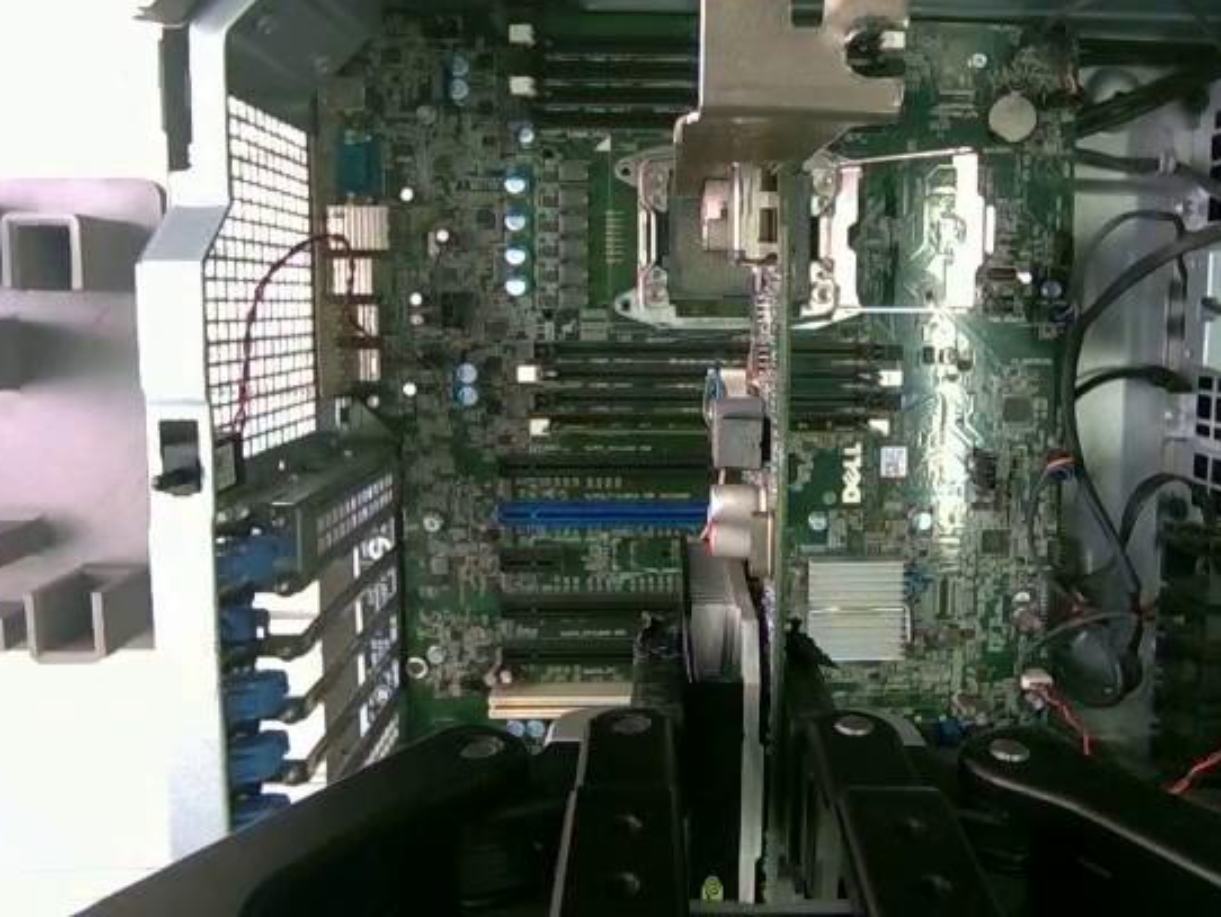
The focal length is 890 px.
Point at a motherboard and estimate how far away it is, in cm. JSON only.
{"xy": [548, 352], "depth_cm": 36.4}
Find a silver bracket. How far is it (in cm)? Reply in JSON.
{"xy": [780, 88], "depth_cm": 10.8}
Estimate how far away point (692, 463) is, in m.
0.38
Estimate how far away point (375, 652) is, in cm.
34.5
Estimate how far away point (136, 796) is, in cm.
40.5
